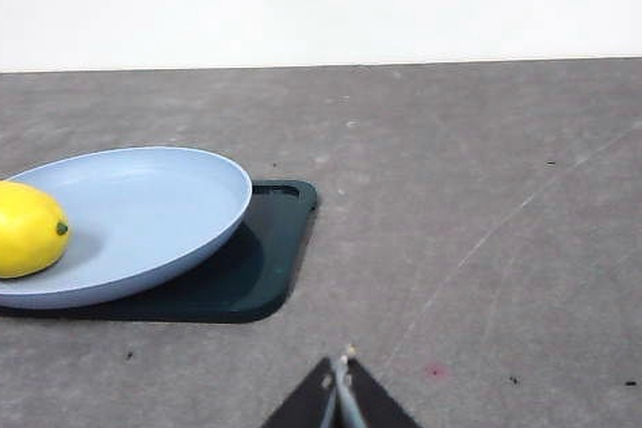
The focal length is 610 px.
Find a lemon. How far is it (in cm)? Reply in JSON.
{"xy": [2, 226], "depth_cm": 34.4}
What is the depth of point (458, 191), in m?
0.457
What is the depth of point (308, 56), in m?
0.747
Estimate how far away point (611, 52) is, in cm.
70.5
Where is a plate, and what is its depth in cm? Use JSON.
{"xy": [152, 209], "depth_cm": 43.7}
